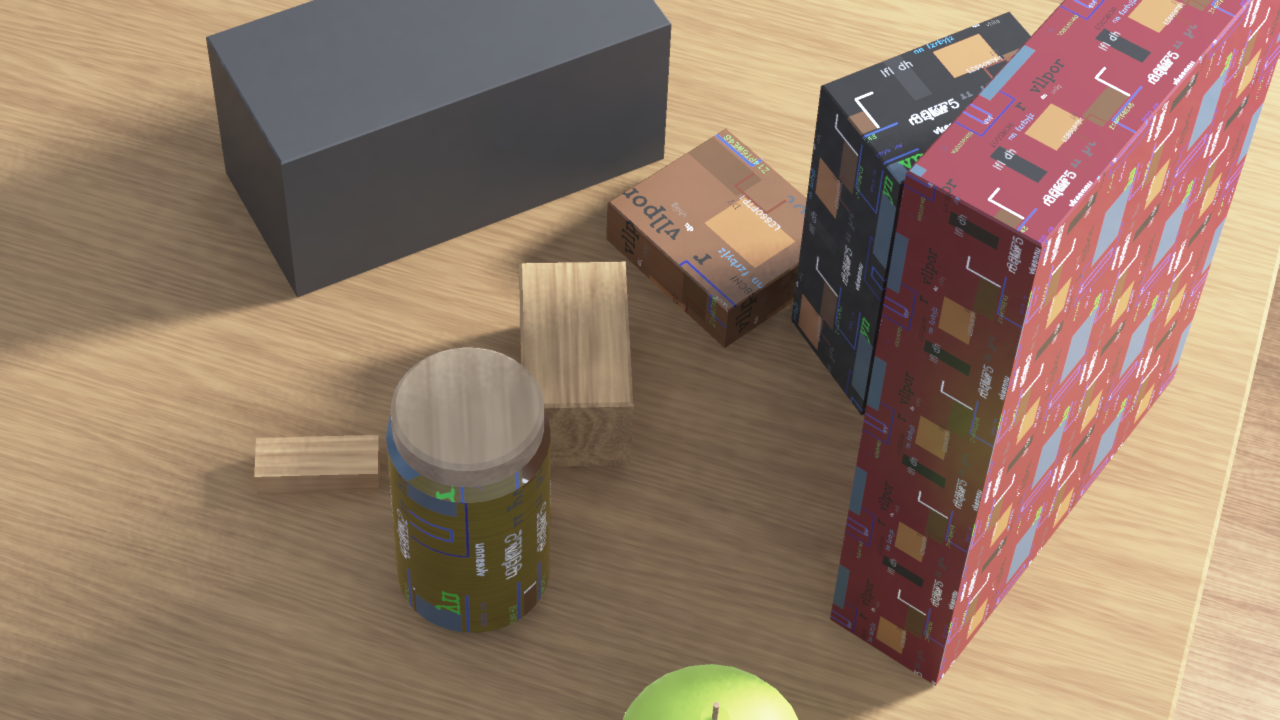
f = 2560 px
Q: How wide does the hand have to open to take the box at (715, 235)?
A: 8.9cm
